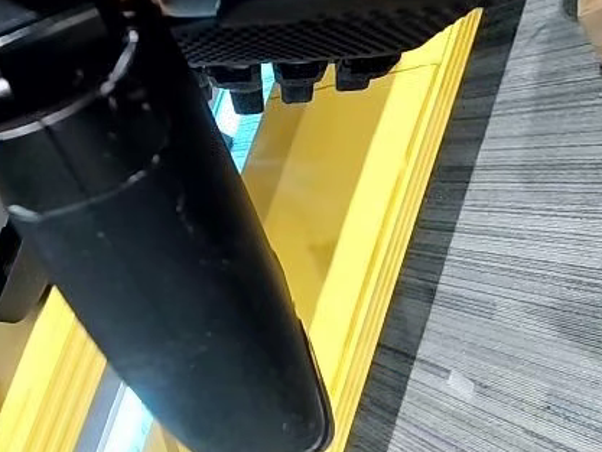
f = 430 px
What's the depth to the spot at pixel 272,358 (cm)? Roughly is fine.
It's roughly 7 cm from the lens.
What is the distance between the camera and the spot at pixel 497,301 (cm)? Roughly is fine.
Roughly 66 cm.
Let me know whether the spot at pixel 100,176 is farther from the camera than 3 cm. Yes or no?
yes
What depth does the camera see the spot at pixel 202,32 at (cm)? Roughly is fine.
The spot at pixel 202,32 sits about 6 cm away.
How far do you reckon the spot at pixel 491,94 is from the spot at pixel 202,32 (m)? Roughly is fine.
Roughly 0.80 m in a straight line.
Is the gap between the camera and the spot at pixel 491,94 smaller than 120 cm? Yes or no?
yes
